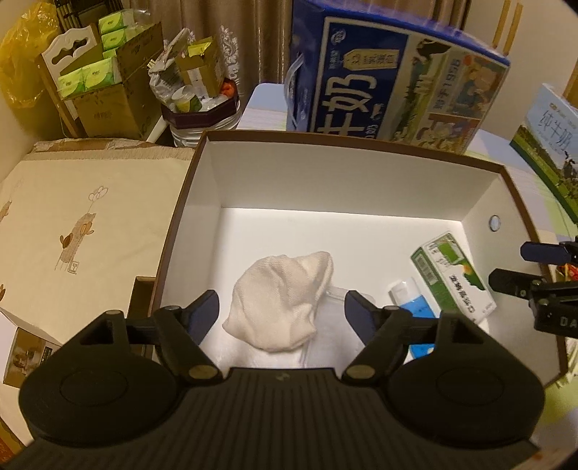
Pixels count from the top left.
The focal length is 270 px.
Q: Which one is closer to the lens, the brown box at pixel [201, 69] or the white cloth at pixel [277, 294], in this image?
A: white cloth
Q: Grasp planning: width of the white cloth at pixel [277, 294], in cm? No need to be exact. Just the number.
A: 7
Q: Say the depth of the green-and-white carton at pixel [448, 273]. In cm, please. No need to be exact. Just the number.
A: 25
